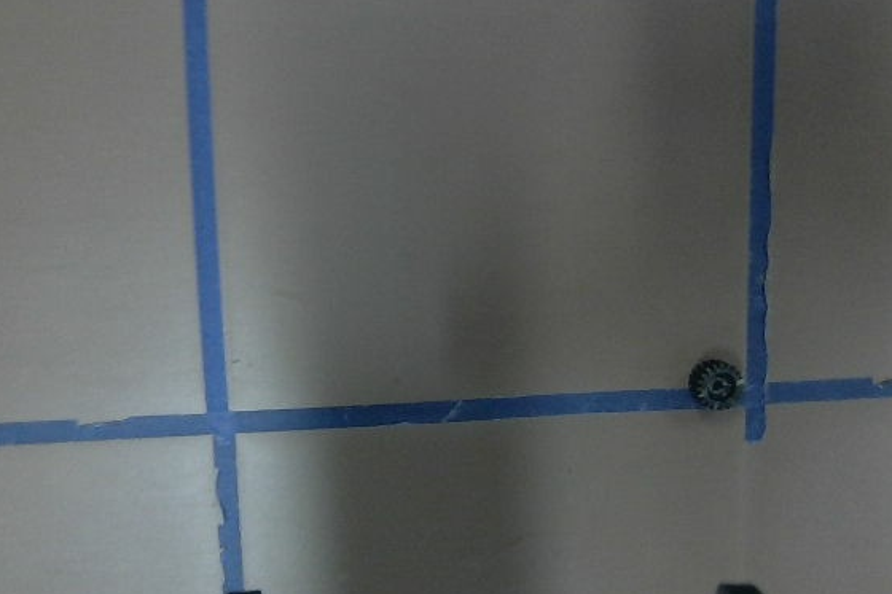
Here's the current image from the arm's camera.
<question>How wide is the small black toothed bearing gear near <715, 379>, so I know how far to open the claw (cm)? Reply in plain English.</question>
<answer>The real width of the small black toothed bearing gear near <715, 379> is roughly 2.4 centimeters.</answer>
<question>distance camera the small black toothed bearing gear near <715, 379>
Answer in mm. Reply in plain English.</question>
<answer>The z-distance from the camera to the small black toothed bearing gear near <715, 379> is 331 millimeters.</answer>
